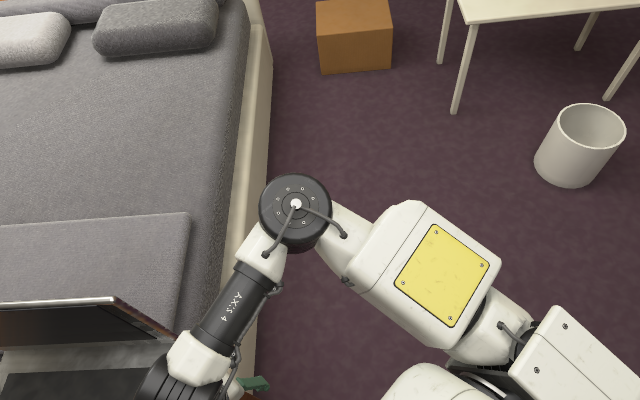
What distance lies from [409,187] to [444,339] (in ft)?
5.269

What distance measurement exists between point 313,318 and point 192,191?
759mm

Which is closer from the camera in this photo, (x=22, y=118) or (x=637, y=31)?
(x=22, y=118)

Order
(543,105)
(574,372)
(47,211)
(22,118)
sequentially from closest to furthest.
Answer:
(574,372) < (47,211) < (22,118) < (543,105)

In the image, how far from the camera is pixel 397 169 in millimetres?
2135

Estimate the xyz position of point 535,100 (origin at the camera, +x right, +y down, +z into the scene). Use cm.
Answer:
(123.8, -57.2, 229.5)

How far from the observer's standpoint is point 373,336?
66.39 inches

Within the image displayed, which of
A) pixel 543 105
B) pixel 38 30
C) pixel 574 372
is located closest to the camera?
pixel 574 372

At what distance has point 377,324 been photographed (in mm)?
1711

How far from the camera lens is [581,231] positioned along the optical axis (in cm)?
184.2

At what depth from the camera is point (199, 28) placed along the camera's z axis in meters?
1.833

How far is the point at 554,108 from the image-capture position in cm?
224.9

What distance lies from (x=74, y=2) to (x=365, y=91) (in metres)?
1.625

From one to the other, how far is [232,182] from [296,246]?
4.171 feet

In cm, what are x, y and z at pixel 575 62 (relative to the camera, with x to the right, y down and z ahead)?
(155.1, -83.5, 242.5)

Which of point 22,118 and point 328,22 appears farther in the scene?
point 328,22

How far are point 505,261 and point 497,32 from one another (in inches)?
65.31

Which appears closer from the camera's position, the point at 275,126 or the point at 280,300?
the point at 280,300

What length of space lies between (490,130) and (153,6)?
185.5 centimetres

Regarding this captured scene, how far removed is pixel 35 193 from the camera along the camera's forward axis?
1.554 metres

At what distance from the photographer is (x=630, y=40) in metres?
2.478

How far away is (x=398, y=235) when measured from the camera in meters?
0.538

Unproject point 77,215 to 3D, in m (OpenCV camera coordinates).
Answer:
(-0.896, 0.057, 1.475)
